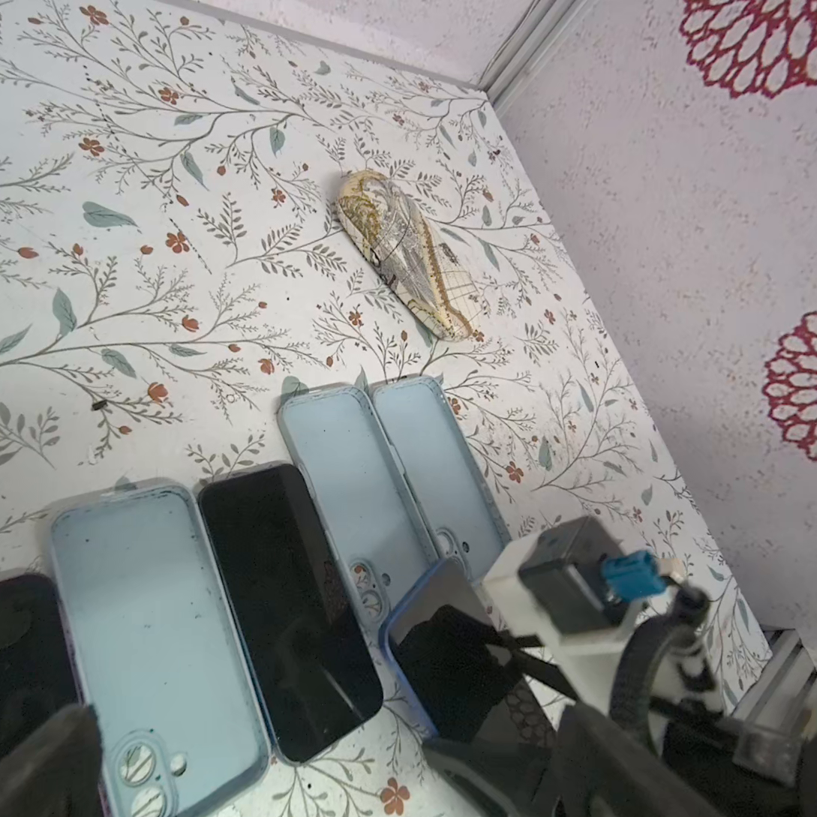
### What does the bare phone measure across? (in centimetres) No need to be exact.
7 cm

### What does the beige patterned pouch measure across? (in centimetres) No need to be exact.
5 cm

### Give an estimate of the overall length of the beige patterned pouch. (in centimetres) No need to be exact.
16 cm

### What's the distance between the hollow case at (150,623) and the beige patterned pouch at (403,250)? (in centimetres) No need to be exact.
32 cm

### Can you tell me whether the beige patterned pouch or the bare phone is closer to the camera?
The bare phone

